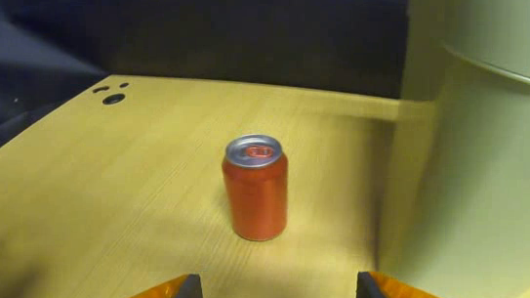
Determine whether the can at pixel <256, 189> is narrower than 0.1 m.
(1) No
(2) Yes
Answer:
2
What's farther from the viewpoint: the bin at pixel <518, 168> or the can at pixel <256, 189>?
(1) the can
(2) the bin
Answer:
1
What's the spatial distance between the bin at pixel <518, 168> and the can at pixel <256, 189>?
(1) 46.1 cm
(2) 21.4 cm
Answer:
2
